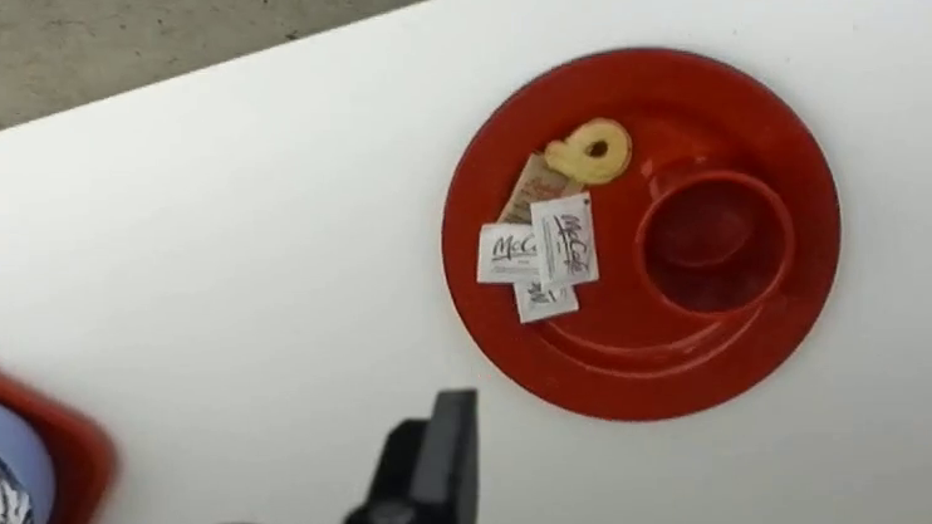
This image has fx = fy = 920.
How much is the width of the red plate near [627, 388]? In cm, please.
26.3 cm
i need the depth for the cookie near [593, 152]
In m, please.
0.594 m
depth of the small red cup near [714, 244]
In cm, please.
61.1 cm
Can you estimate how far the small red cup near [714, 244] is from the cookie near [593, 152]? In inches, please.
4.0 in
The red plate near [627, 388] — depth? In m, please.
0.653 m
